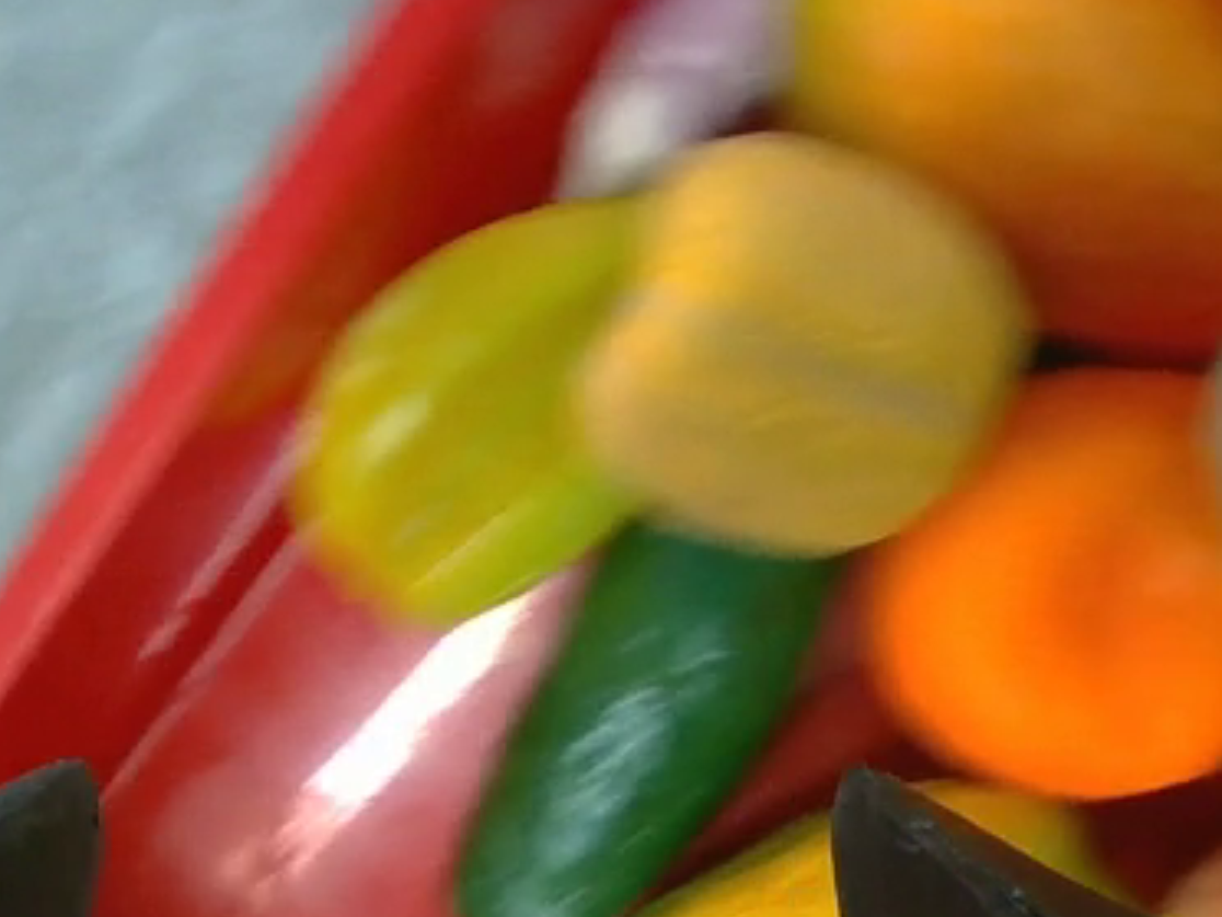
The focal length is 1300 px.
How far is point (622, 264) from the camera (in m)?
0.23
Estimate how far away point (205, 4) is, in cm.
28.2
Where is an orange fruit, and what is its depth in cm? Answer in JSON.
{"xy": [1148, 123], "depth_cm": 18.2}
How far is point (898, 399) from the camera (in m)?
0.18
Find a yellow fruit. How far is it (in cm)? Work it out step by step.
Location: (803, 369)
Endpoints: (736, 544), (879, 163)
Span in pixels = √((879 − 736)² + (544 − 163)²) = 407 px
Actual span ≈ 5.8 cm
Depth = focal length × actual span / span in pixels = 1300 × 5.8 / 407 = 18.5 cm
